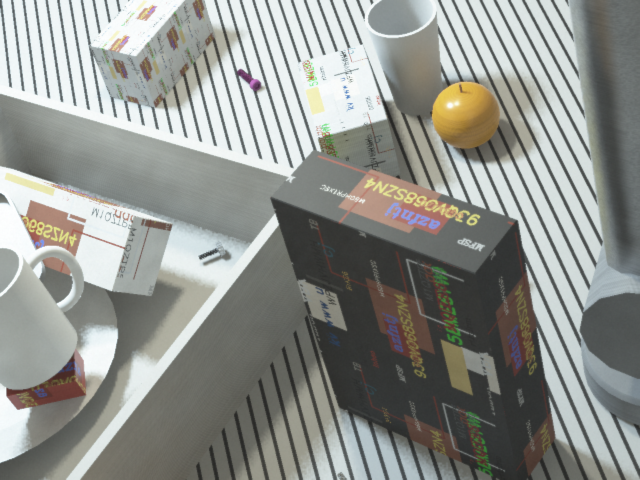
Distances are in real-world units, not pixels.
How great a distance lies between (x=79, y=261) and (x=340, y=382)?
0.927 feet

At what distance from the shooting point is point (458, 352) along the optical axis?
120.0 centimetres

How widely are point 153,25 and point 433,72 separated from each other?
31.9 centimetres

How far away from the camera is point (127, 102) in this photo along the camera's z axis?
1749mm

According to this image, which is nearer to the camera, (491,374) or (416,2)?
(491,374)

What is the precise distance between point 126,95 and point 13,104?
166mm

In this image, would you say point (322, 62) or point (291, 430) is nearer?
point (291, 430)

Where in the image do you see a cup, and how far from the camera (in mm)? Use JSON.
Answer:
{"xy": [408, 52], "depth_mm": 1564}

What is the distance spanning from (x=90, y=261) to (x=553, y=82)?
0.512m

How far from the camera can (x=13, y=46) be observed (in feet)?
6.123

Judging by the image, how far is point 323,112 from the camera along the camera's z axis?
1550 mm

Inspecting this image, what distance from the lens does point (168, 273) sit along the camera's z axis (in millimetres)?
1547

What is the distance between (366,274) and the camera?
120.1 cm

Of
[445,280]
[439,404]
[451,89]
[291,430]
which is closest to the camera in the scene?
[445,280]

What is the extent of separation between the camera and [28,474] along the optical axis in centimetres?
141.0

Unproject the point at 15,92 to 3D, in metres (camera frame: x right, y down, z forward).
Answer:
(-0.307, -0.149, 1.604)

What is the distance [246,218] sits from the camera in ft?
4.998

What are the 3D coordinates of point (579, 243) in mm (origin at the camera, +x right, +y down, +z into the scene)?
(239, 3, 1466)
